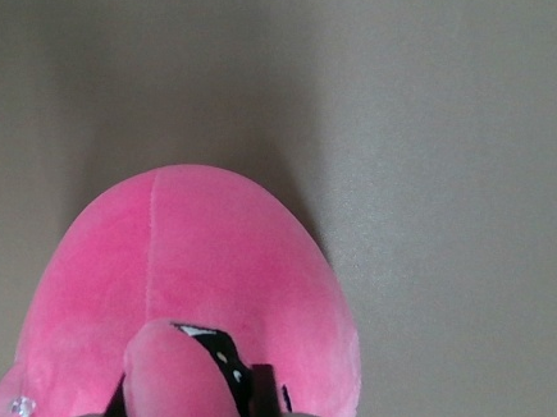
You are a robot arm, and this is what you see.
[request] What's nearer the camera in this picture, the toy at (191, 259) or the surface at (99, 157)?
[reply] the toy at (191, 259)
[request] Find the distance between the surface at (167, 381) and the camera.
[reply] ~12.3cm
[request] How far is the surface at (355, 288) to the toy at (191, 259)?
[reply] ~13.9cm
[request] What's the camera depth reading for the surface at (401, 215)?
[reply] ~28.1cm
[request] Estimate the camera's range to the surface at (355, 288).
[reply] ~28.8cm
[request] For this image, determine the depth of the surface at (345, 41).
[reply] ~26.5cm
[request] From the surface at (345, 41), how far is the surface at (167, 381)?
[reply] ~20.4cm
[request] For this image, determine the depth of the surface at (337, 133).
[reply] ~27.4cm
